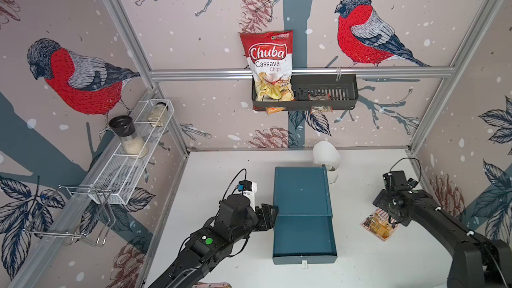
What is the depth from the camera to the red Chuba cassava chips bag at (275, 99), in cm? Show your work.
True span ≈ 14.2 cm
Opposite edges: (256, 99), (294, 99)
Apparent span = 294 - 256 = 38 px
Focal length ≈ 240 px
Depth = focal length · true span / apparent span = 240 · 14.2 / 38 = 89.7 cm
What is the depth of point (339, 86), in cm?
95.6
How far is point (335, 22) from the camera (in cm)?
84.5
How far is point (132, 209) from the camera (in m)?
0.87
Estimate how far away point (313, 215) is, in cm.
73.4
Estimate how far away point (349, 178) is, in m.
1.09
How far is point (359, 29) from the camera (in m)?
0.87
